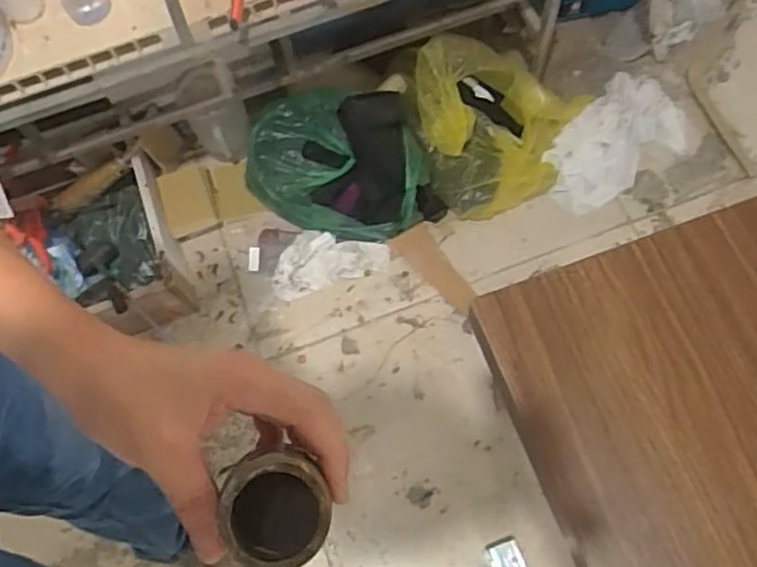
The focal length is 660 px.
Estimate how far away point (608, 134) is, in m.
1.409
